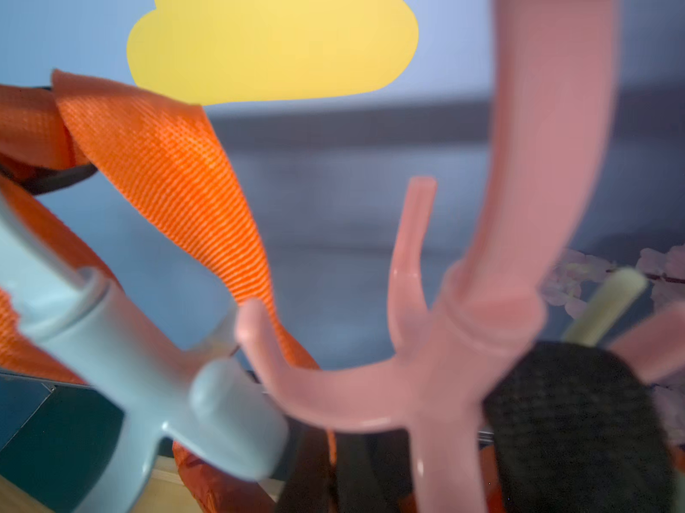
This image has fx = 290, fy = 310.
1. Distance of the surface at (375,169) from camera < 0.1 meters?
no
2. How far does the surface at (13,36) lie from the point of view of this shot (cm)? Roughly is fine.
Maybe 25 centimeters.
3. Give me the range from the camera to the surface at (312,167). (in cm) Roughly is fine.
About 30 centimeters.
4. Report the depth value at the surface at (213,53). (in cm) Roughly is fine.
24 centimeters or so.
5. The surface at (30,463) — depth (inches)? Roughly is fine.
Estimated at 19 inches.
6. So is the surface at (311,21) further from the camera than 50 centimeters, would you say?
no
